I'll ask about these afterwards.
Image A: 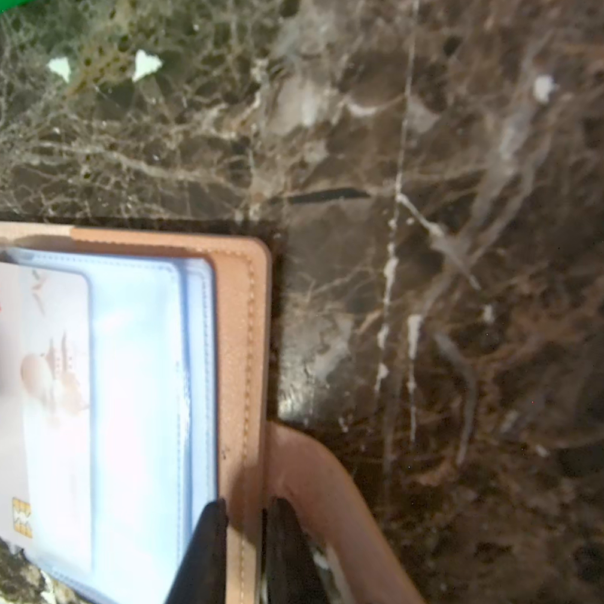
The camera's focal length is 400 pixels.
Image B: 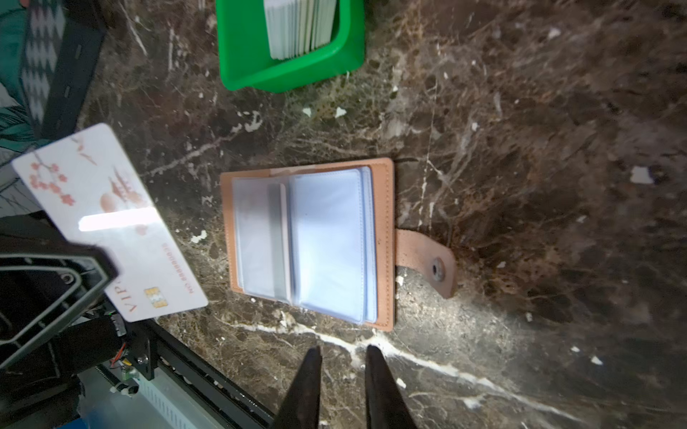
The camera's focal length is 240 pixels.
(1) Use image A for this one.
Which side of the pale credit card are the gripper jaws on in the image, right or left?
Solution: right
